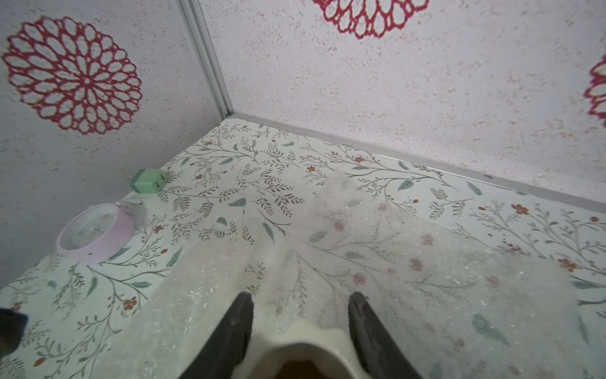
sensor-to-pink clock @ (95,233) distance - 12.7 inches.
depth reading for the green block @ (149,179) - 15.3 inches.
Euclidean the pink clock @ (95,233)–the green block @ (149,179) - 4.3 inches.
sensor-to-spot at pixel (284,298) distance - 10.1 inches.
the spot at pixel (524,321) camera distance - 8.6 inches.
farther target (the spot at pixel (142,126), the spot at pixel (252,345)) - The spot at pixel (142,126).
